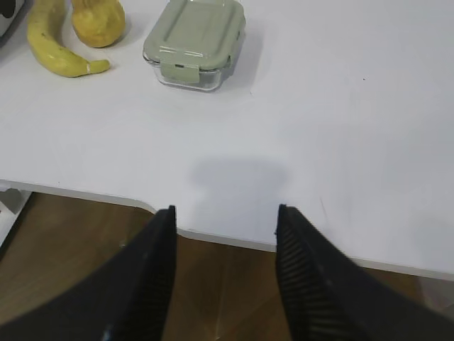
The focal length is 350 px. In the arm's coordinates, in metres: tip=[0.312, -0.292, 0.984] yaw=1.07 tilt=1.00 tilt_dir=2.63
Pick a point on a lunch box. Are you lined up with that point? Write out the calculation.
Lunch box: at (193, 44)
Spot straight below the gripper: (216, 318)
Gap right in the image: about -0.027 m
Gap up in the image: about 0.272 m
Image right, in the arm's axes = (cos(yaw), sin(yaw)) = (cos(1.07), sin(1.07)) = (0.480, 0.877)
Image up, in the arm's axes = (-sin(yaw), cos(yaw)) = (-0.877, 0.480)
Move = gap right * image right + gap up * image up = -0.027 * (0.480, 0.877) + 0.272 * (-0.877, 0.480) = (-0.252, 0.107) m
Goal = tip + move = (0.312, -0.292) + (-0.252, 0.107) = (0.060, -0.185) m
Length of the move = sqrt((-0.252)^2 + 0.107^2) = 0.274 m
Lined up (within 0.02 m)? 0.274 >= 0.02, so no
